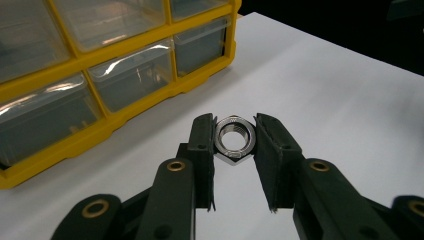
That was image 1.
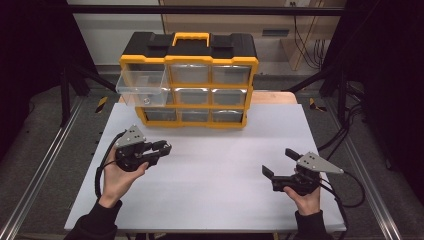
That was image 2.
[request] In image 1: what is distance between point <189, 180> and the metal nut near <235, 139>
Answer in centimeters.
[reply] 25.2
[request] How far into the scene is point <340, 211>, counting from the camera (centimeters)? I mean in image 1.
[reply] 5.2
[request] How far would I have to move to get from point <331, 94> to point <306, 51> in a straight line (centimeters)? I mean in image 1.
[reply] 14.7
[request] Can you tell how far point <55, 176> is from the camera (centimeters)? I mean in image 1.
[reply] 26.6
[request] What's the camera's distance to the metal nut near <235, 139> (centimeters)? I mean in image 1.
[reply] 31.3
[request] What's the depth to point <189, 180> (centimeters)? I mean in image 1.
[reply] 6.5
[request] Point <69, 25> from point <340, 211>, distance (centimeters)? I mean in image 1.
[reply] 25.8
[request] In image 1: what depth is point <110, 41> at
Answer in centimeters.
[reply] 24.6
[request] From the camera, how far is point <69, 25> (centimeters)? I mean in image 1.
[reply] 20.9
